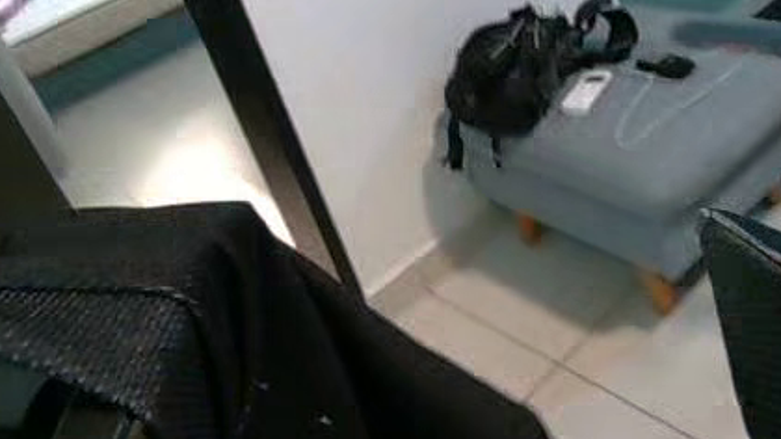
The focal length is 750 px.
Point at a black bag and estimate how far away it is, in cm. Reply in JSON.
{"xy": [519, 62], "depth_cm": 115.3}
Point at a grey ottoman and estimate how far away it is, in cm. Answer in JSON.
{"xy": [657, 140], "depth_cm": 103.6}
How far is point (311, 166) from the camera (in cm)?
118.6
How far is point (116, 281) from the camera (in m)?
0.075
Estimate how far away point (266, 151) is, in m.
1.218
